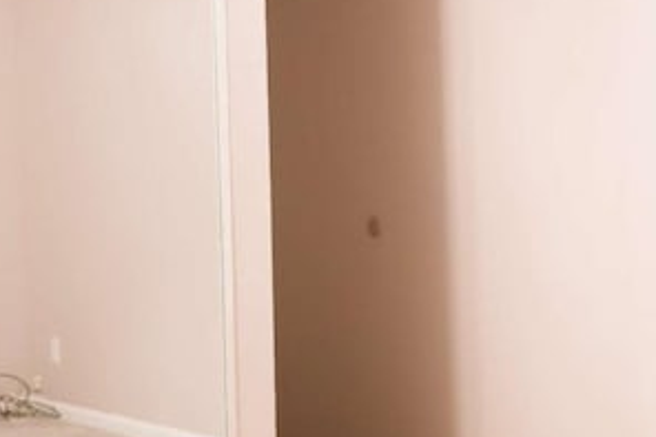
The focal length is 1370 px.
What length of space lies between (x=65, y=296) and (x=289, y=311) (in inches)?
71.9

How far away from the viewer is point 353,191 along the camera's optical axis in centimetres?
455

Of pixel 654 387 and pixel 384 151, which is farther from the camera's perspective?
pixel 384 151

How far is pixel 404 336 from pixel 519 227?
63 centimetres

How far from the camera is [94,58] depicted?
316 cm

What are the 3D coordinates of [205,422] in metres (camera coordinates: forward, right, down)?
(3.29, -0.29, 0.49)

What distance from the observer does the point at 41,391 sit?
304 cm

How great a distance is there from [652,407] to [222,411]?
115cm

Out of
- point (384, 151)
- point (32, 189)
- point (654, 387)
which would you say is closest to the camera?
point (32, 189)

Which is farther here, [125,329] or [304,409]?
[304,409]

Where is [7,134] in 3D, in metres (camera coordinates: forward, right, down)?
(3.01, -0.71, -0.19)

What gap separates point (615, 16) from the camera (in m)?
3.66

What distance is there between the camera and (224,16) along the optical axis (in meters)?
3.28

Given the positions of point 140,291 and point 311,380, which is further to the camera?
point 311,380

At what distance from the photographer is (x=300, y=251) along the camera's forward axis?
189 inches

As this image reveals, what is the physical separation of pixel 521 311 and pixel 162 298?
3.90 feet

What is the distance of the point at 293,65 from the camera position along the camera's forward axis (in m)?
4.77

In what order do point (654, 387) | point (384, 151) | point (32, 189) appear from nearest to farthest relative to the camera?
1. point (32, 189)
2. point (654, 387)
3. point (384, 151)

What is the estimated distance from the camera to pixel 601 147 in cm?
371

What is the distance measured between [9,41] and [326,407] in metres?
2.11

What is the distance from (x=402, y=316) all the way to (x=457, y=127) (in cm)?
65

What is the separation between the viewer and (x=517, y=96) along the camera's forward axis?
3.95 metres

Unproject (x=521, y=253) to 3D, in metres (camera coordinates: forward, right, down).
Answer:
(3.96, 0.56, 0.10)
